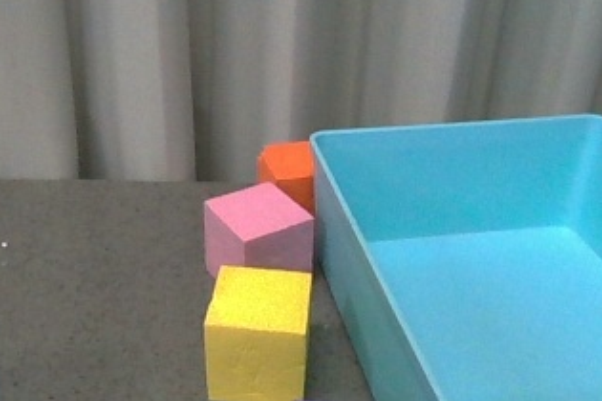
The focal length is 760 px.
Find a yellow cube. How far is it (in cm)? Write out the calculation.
Pixel: (258, 306)
Edge pixels: (206, 332), (307, 341)
Apparent size = √((307 - 206)² + (341 - 332)²) = 101 px
Real size ≈ 5.8 cm
Depth = focal length × real size / apparent size = 760 × 5.8 / 101 = 43.6 cm
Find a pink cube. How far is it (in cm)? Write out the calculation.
Pixel: (258, 226)
Edge pixels: (205, 231), (312, 225)
Apparent size = √((312 - 205)² + (231 - 225)²) = 107 px
Real size ≈ 7.8 cm
Depth = focal length × real size / apparent size = 760 × 7.8 / 107 = 55.4 cm
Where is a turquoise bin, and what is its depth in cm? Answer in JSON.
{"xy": [501, 254], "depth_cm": 60.5}
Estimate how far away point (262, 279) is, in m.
0.47
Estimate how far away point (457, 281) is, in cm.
57.5
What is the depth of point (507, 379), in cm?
48.4
